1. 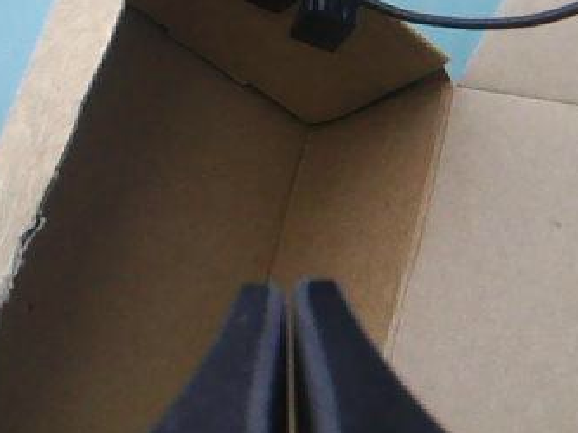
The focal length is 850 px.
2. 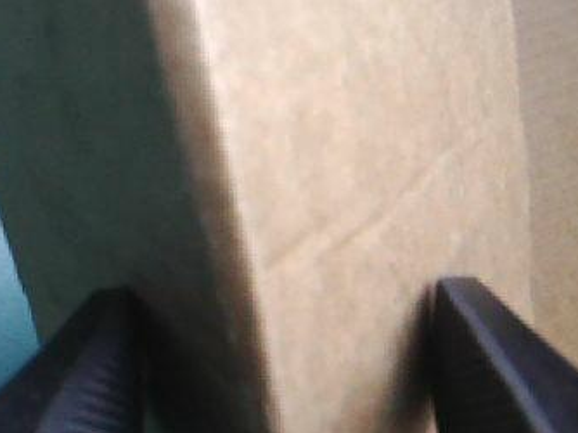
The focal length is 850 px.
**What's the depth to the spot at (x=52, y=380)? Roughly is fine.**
It's about 93 mm away.

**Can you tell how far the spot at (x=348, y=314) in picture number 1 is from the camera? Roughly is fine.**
Roughly 105 mm.

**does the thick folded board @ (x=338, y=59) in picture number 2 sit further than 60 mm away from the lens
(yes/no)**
Yes.

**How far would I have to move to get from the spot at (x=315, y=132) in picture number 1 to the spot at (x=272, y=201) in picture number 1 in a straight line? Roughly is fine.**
Roughly 52 mm in a straight line.

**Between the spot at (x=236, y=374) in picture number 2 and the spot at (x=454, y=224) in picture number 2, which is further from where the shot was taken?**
The spot at (x=454, y=224) in picture number 2 is farther.

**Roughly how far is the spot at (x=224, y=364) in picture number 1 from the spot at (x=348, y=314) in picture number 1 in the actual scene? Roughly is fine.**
My estimate is 18 mm.

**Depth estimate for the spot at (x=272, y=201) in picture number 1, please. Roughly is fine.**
Estimated at 500 mm.

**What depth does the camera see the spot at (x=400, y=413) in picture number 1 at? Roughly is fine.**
86 mm.

